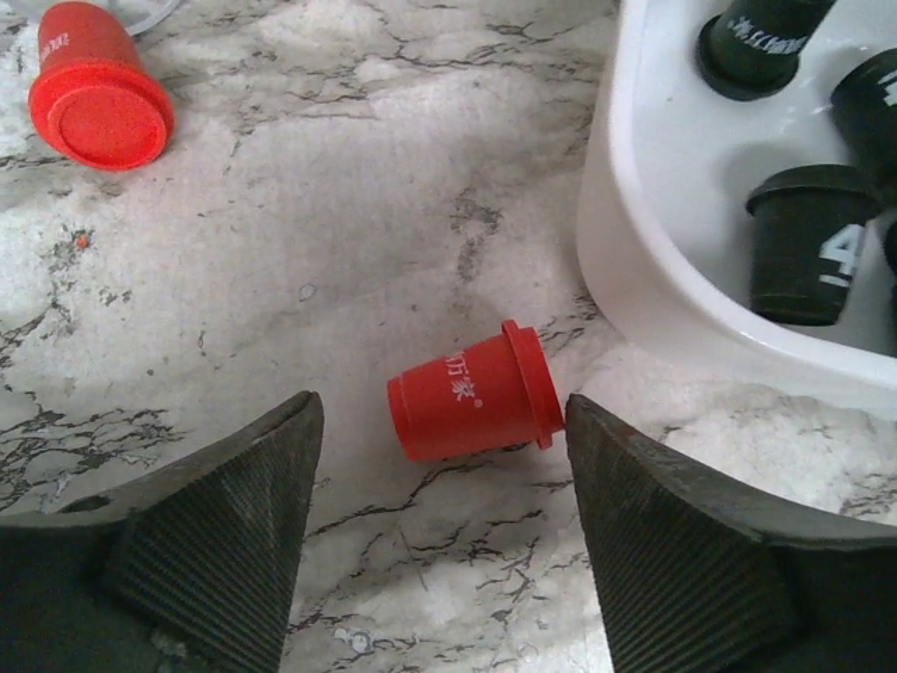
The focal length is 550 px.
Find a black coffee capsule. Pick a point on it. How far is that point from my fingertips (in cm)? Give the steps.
Where the fingertips would meet: pixel (424, 404), depth ≈ 15.0 cm
Black coffee capsule: pixel (810, 211), depth ≈ 15.6 cm
Forward = object depth − fingertip depth = 15.6 − 15.0 = 0.6 cm
Right of the fingertips ≈ 11.1 cm
Down from the fingertips ≈ -5.5 cm
Straight-line distance = √(forward² + right² + down²) = √(0.6² + 11.1² + (-5.5)²) = 12.4 cm
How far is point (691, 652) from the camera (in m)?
0.074
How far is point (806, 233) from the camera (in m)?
0.156
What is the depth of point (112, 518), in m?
0.068
